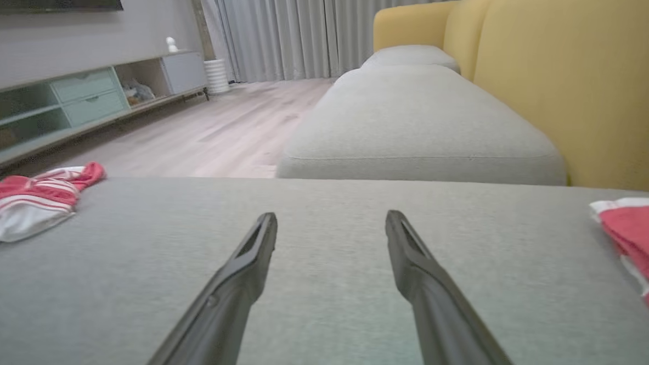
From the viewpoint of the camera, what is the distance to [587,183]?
1.486 ft

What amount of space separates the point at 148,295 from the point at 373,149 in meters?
0.426

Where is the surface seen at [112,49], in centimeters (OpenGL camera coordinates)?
(-176.2, 110.6, -226.5)

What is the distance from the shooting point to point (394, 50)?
2.118 m

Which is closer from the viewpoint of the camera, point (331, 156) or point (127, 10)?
point (331, 156)

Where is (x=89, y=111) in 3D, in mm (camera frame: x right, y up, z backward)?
(-1577, 480, -1811)

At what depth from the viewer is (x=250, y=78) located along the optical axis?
12.420 feet

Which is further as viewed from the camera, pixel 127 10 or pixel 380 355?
pixel 127 10

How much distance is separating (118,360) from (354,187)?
0.271 meters

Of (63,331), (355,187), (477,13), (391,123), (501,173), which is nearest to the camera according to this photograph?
(63,331)

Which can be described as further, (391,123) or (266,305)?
(391,123)

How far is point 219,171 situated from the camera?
4.372 ft

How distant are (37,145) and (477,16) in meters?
2.470

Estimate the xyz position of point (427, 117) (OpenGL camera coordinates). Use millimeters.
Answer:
(222, 139, -588)

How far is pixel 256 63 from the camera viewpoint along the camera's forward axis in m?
3.680

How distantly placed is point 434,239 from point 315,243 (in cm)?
10.4

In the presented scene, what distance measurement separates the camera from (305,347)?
0.157 m

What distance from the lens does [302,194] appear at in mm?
332

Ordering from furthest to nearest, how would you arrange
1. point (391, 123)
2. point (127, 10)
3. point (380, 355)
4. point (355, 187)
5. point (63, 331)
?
1. point (127, 10)
2. point (391, 123)
3. point (355, 187)
4. point (63, 331)
5. point (380, 355)

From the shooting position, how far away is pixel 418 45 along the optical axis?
2220 millimetres

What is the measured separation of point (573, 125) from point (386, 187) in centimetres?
44.0

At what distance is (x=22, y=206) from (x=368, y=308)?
16.01 inches

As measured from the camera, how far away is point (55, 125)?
1.740m
